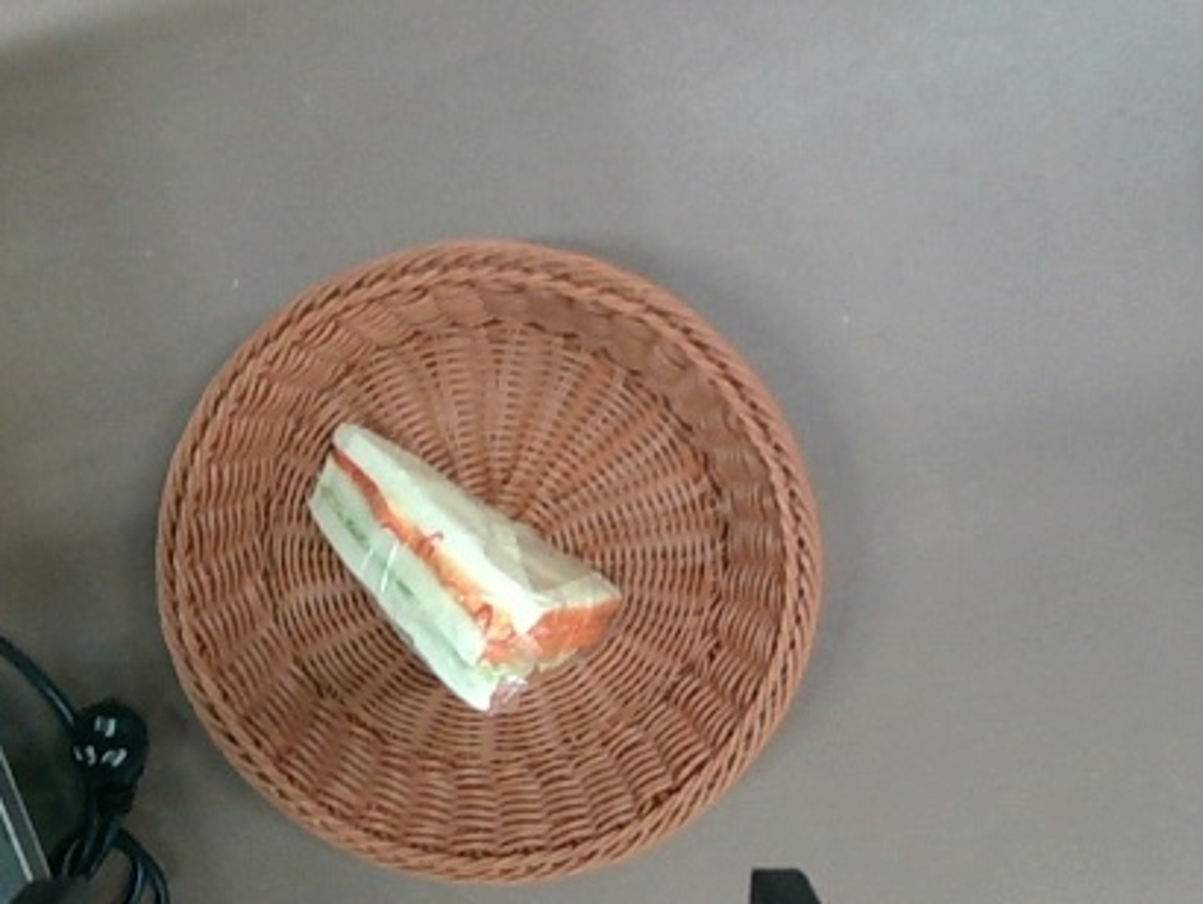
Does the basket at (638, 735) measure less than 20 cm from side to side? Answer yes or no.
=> no
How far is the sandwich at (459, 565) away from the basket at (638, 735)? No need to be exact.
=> Best guess: 15 cm.
